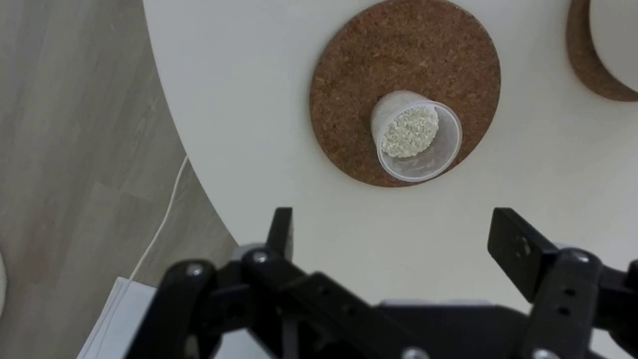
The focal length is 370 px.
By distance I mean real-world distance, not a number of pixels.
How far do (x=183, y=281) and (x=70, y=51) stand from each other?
1.15 metres

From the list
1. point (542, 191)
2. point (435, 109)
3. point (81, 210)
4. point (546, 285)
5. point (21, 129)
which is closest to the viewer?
point (546, 285)

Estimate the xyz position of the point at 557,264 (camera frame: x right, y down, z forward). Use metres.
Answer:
(0.070, 0.025, 0.109)

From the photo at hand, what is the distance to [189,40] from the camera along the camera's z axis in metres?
0.32

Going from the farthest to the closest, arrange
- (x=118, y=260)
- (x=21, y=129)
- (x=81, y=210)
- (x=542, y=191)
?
(x=118, y=260)
(x=81, y=210)
(x=21, y=129)
(x=542, y=191)

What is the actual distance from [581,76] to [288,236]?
371 mm

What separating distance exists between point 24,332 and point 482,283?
5.557 ft

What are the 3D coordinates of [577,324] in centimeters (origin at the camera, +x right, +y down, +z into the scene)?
(5.6, 3.1, 7.9)

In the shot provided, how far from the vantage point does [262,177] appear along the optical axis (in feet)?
1.26

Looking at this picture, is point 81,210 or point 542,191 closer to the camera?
point 542,191

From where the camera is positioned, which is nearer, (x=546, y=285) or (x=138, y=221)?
(x=546, y=285)

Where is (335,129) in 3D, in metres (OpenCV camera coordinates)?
(0.014, -0.051, 0.359)

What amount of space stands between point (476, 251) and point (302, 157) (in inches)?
10.03

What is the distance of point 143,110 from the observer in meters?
1.07

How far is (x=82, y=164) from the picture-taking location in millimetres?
1124

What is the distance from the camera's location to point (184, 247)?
130.0 centimetres

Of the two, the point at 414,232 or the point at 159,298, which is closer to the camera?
the point at 159,298

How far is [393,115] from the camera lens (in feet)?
0.95

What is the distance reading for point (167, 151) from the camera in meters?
1.13

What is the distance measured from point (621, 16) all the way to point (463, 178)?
0.19 meters

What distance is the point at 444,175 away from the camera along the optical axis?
1.322ft

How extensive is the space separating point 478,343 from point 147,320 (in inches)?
3.04

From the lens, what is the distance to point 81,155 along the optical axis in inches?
43.72
